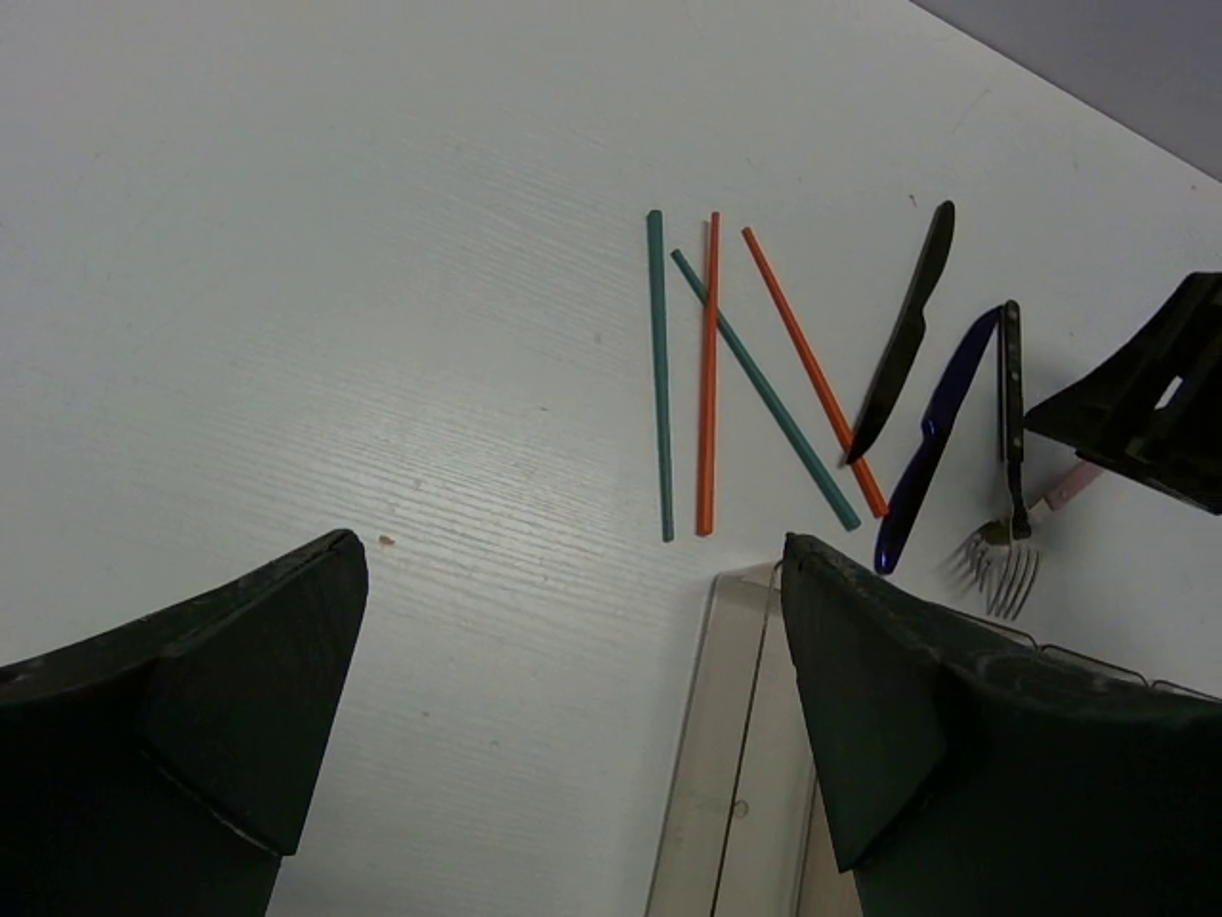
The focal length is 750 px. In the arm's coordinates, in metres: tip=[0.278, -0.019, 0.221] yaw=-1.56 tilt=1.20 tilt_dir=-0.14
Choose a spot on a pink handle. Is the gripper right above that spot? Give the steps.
Pink handle: pixel (1054, 501)
Spot straight below the gripper: (423, 625)
Gap right in the picture ~ 0.390 m
Gap up in the picture ~ 0.086 m
Picture right, in the arm's axes = (cos(yaw), sin(yaw)) = (cos(-1.56), sin(-1.56)) = (0.011, -1.000)
Picture up, in the arm's axes = (-sin(yaw), cos(yaw)) = (1.000, 0.011)
Move = gap right * picture right + gap up * picture up = 0.390 * (0.011, -1.000) + 0.086 * (1.000, 0.011) = (0.090, -0.389) m
Goal = tip + move = (0.278, -0.019) + (0.090, -0.389) = (0.368, -0.408) m
Distance to move = sqrt(0.090**2 + (-0.389)**2) = 0.399 m
Lined up (within 0.02 m)? 0.399 >= 0.02, so no
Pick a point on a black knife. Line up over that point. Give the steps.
Black knife: pixel (909, 329)
Spot straight below the gripper: (423, 625)
Gap right in the picture ~ 0.285 m
Gap up in the picture ~ 0.187 m
Picture right, in the arm's axes = (cos(yaw), sin(yaw)) = (cos(-1.56), sin(-1.56)) = (0.011, -1.000)
Picture up, in the arm's axes = (-sin(yaw), cos(yaw)) = (1.000, 0.011)
Move = gap right * picture right + gap up * picture up = 0.285 * (0.011, -1.000) + 0.187 * (1.000, 0.011) = (0.190, -0.283) m
Goal = tip + move = (0.278, -0.019) + (0.190, -0.283) = (0.468, -0.302) m
Distance to move = sqrt(0.190**2 + (-0.283)**2) = 0.341 m
Lined up to begin with (within 0.02 m)? 0.341 >= 0.02, so no
